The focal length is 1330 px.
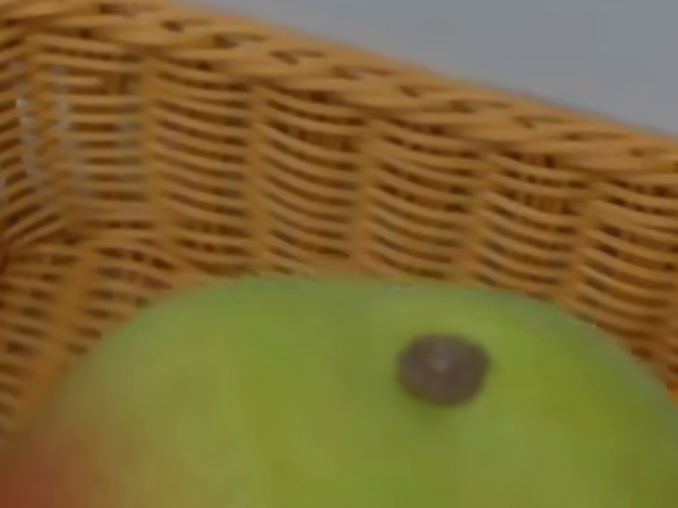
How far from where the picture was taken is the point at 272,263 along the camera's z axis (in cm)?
31.6

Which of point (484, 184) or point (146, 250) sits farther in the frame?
point (146, 250)

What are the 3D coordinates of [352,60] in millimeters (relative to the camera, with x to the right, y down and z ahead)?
(3, -41, 282)

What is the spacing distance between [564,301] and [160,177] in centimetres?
9.7

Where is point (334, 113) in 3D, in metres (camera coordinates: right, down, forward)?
(-0.001, -0.030, 0.284)

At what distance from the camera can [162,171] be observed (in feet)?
1.00

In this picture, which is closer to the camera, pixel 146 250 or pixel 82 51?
pixel 82 51

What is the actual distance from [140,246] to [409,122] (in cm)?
7.8

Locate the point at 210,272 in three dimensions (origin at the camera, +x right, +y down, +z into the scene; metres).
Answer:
(-0.031, 0.005, 0.321)

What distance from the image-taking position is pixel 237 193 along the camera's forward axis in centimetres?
30.5

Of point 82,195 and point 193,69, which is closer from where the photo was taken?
point 193,69

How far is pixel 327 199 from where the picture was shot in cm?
29.9

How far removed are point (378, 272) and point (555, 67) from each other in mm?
62

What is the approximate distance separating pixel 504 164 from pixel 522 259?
0.03 metres

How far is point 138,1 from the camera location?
285mm

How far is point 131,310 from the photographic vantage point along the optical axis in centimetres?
31.4

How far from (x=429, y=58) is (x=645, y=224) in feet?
0.19

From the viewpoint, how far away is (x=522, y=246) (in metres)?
0.29

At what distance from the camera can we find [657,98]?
0.946 feet

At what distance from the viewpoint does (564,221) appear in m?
0.29

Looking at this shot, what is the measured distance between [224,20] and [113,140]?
40 mm
